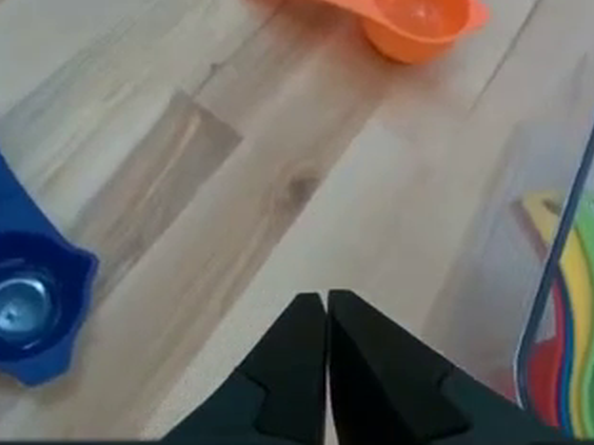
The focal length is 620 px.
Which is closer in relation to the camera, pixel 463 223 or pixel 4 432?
pixel 4 432

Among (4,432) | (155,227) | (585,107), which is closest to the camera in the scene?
(4,432)

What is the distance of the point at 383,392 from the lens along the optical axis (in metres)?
0.07

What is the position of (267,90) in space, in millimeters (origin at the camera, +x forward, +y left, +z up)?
(316, 16, 68)

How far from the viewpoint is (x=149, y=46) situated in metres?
0.30

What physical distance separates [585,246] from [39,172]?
23.3 centimetres

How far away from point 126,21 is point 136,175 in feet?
0.28

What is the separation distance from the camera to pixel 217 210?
282 millimetres

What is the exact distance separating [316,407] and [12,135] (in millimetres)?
240

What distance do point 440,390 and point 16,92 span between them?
0.26 meters

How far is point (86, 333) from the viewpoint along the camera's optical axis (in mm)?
242

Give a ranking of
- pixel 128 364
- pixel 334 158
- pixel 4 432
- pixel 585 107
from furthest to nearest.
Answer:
pixel 585 107 → pixel 334 158 → pixel 128 364 → pixel 4 432

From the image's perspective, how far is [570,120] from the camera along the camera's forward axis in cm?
38.2

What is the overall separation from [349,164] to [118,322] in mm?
139

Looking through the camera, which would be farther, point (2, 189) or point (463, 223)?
point (463, 223)

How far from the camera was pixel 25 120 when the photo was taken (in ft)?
0.87

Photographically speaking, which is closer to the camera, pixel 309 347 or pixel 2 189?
pixel 309 347

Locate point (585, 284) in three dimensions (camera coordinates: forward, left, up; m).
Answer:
(0.253, -0.115, -0.025)

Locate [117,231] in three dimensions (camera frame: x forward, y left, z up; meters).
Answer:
(0.262, 0.078, -0.004)

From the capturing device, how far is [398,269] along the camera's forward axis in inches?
11.91

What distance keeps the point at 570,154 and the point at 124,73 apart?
258mm

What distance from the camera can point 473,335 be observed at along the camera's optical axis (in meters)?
0.30

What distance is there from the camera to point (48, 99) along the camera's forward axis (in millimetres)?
274
